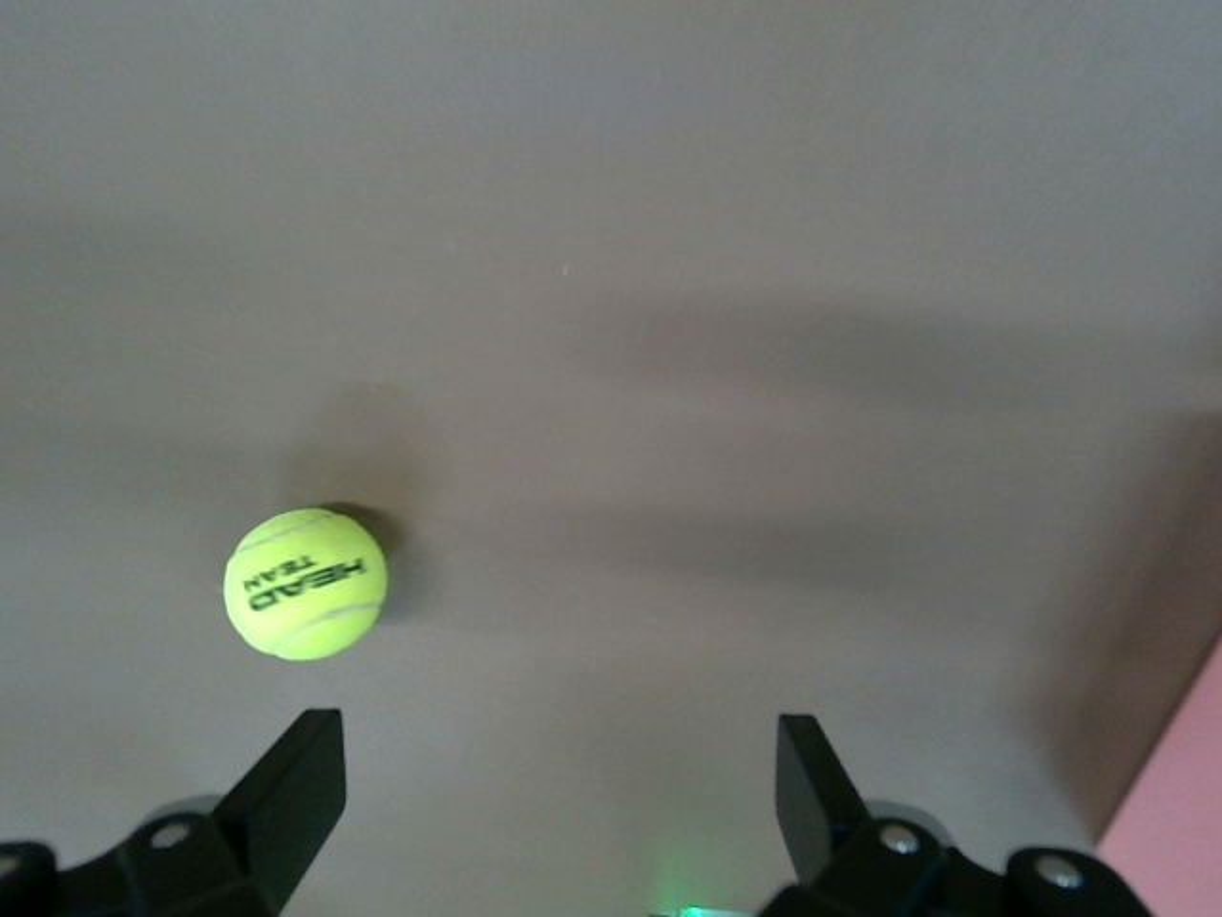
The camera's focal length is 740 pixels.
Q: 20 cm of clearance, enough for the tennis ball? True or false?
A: true
